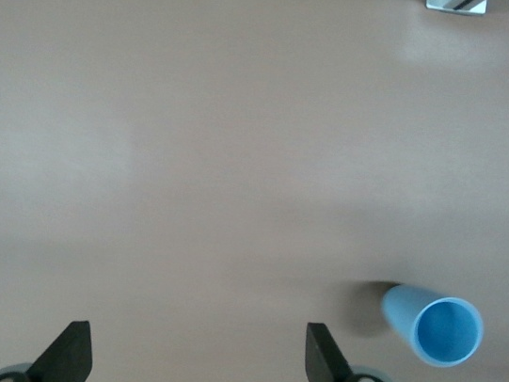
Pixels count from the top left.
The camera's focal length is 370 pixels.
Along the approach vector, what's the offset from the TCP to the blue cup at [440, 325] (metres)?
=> 0.290 metres.
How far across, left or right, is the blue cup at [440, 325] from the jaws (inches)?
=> 11.5 inches right, approximately.
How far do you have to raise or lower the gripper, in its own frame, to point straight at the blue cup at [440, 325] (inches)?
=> It's 4.6 inches down.
